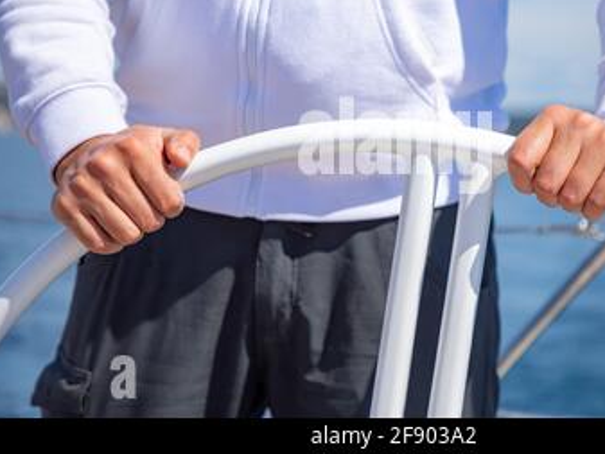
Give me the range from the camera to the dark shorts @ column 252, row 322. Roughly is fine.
Roughly 178 centimeters.
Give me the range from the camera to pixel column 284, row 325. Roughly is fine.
Roughly 177 centimeters.
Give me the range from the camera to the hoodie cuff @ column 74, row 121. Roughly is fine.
Roughly 159 centimeters.
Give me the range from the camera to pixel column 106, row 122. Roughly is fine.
Roughly 159 centimeters.
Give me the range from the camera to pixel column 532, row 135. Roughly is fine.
Roughly 143 centimeters.
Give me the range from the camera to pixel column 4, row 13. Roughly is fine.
Roughly 168 centimeters.
